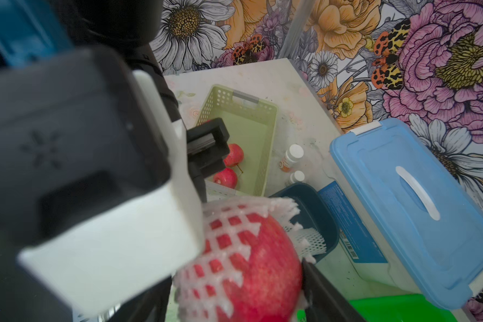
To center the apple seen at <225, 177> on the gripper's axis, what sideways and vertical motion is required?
left by 1.1in and down by 5.3in
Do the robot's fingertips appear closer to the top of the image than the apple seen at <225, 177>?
no
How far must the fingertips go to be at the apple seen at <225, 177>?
13.8in
